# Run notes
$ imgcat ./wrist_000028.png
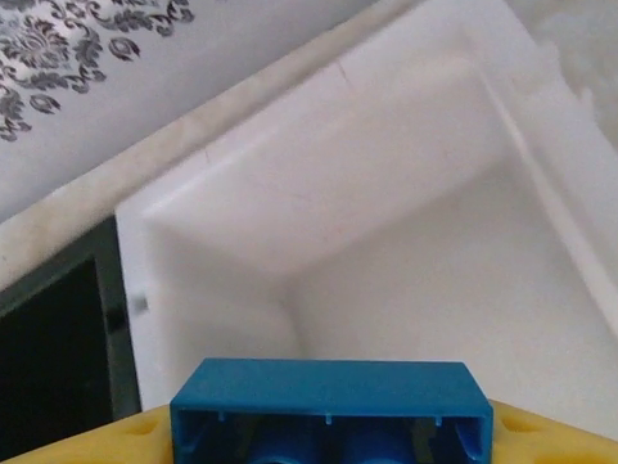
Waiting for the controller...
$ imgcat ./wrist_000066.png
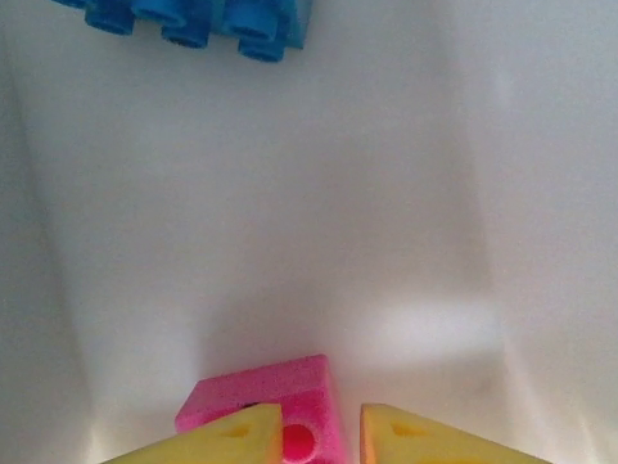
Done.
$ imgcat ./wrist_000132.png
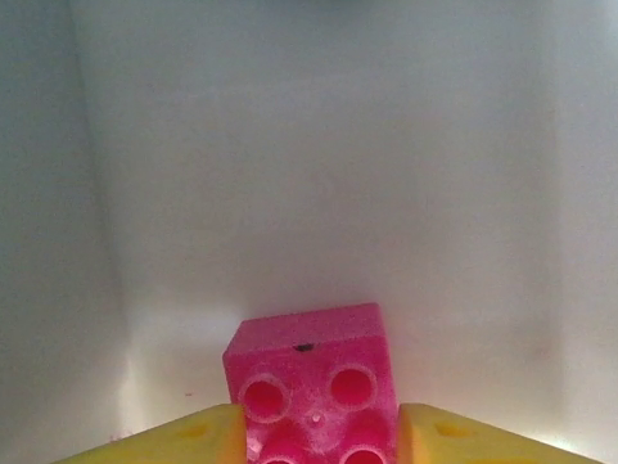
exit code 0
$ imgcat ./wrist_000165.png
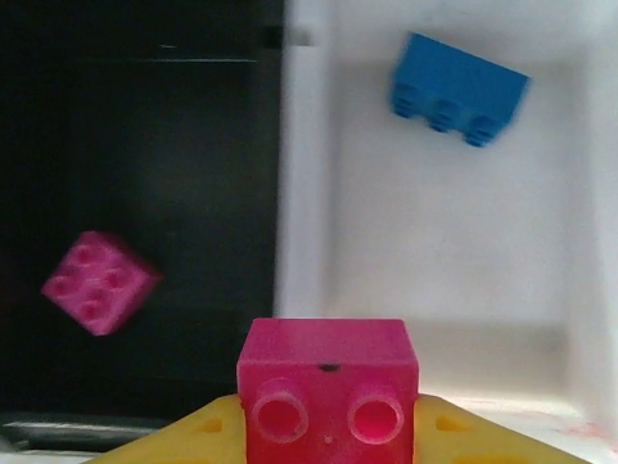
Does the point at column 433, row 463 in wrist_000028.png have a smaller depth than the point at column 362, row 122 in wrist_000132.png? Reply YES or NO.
YES
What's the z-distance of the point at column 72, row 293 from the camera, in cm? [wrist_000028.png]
16.7 centimeters
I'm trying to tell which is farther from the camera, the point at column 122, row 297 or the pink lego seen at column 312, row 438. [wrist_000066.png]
the point at column 122, row 297
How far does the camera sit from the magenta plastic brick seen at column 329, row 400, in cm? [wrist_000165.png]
8.4 centimeters
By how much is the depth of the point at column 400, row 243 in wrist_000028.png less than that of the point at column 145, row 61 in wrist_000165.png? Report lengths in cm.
4.2 centimeters
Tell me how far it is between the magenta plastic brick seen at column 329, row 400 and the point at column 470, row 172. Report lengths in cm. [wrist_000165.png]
15.5 centimeters
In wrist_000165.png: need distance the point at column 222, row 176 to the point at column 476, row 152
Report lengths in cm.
11.0 centimeters
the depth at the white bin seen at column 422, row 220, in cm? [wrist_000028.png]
18.7 centimeters
